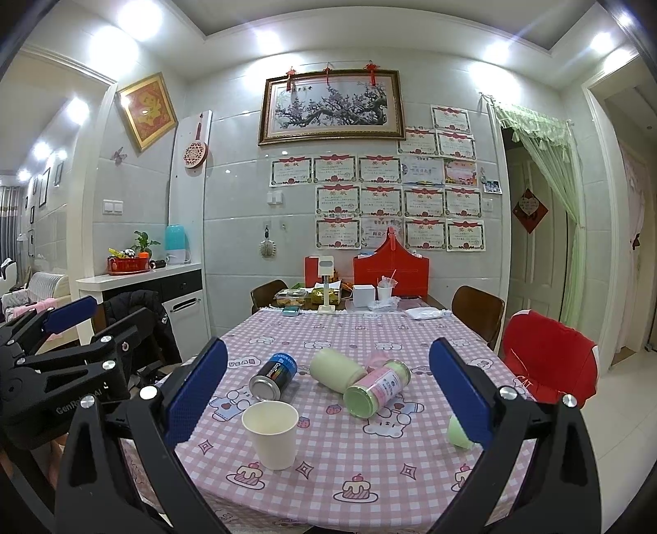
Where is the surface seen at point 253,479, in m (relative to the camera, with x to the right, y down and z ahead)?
(-0.099, 0.286, 0.246)

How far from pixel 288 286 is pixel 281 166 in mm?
799

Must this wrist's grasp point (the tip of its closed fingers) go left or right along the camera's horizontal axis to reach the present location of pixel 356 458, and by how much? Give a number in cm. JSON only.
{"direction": "right", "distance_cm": 4.3}

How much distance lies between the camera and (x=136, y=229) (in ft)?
4.51

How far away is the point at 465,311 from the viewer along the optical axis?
106.5cm

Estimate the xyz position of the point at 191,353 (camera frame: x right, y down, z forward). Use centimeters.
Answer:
(-95.0, 59.1, 153.3)

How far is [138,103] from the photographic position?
1.13 meters

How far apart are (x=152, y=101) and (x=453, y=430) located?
233.5 cm

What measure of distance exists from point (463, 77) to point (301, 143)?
4.566ft

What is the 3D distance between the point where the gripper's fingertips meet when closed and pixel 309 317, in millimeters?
899

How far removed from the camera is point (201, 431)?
12.84 inches

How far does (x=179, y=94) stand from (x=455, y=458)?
2653 mm

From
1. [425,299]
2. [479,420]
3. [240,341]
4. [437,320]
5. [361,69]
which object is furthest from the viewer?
[361,69]

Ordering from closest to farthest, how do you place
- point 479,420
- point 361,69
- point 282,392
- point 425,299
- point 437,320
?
point 479,420, point 282,392, point 437,320, point 425,299, point 361,69

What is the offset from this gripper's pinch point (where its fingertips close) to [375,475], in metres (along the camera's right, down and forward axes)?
(0.065, 0.248, 0.130)

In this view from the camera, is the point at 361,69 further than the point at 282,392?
Yes

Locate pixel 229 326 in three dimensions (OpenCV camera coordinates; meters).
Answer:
(-0.721, 0.428, 1.749)

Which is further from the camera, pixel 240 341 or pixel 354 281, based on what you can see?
pixel 354 281

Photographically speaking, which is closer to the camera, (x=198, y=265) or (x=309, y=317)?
(x=309, y=317)

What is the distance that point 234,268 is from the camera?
1.70m

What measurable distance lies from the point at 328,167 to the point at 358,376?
138.5 cm

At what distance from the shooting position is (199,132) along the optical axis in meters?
1.61

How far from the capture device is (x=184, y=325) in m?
1.49

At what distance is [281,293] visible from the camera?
120.2cm

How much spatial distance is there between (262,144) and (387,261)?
1.15 m

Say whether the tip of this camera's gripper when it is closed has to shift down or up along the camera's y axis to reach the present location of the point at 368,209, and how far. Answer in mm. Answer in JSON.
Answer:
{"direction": "up", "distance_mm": 403}

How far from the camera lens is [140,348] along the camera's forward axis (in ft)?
3.13
